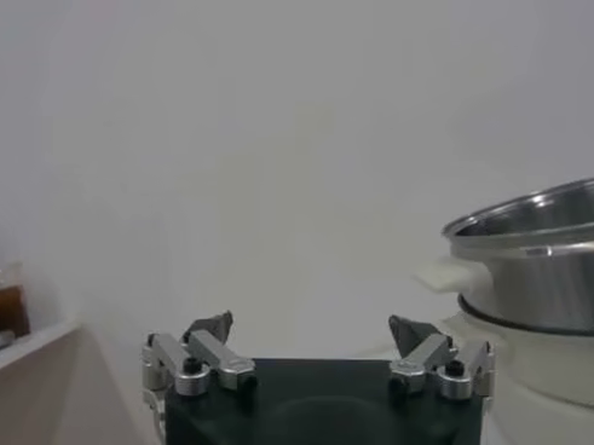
(1) Tell me how far it is between the point at (218,283) and the point at (362,215). (in cm) Tell me briefly.
Solution: The distance of the point at (218,283) from the point at (362,215) is about 28.1 centimeters.
(2) How far does the point at (218,283) lie from the point of view of this shot? (in cm) Tell me briefly.
Solution: In camera coordinates, the point at (218,283) has a depth of 70.9 centimeters.
(3) Guess how far the point at (310,206) is from the lens. (in cm) Tell me briefly.
Solution: The depth of the point at (310,206) is 69.6 centimeters.
(4) Is the gap between the camera and the point at (120,319) smaller than 44 centimeters?
Solution: no
